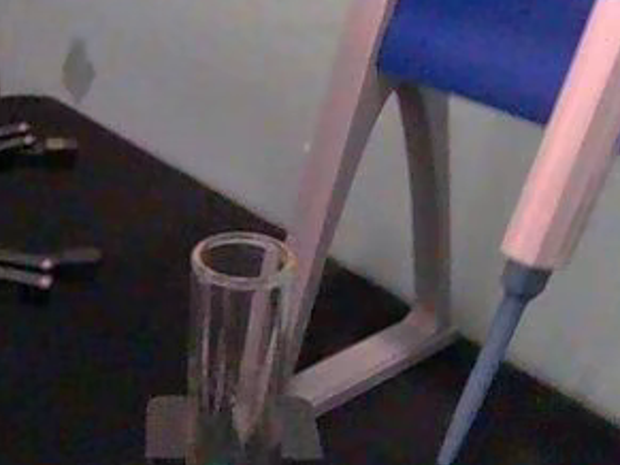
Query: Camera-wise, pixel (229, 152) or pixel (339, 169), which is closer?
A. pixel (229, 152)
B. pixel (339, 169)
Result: B
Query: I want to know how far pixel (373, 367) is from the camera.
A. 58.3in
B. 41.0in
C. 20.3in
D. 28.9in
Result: C
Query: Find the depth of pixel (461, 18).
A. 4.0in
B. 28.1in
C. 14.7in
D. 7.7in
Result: C
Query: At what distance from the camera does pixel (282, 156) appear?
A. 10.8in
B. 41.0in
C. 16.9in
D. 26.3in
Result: D
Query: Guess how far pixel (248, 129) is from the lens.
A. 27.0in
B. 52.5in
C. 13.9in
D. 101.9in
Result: A
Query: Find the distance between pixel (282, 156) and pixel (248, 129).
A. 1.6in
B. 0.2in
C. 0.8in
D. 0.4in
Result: A
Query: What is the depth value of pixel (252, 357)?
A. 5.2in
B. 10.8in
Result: A
